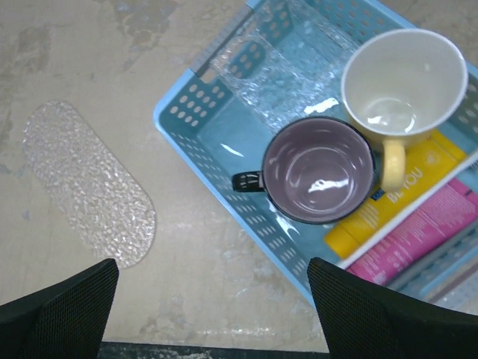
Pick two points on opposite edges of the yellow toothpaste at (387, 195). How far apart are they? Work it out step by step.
True size ~ 14.8 cm
Edges: (329, 246), (450, 141)
Size in the image = sqrt((450 - 329)**2 + (246 - 141)**2) = 160 px
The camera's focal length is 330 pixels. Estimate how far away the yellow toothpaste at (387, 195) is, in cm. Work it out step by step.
Distance from the camera = focal length * true size / size in the image = 330 * 14.8 / 160 = 30.5 cm
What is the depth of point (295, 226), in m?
0.348
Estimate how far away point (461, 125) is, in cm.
28.9
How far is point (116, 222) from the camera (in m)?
0.434
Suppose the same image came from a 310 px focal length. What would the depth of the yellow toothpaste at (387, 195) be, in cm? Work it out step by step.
Distance from the camera = focal length * true size / size in the image = 310 * 14.8 / 160 = 28.7 cm
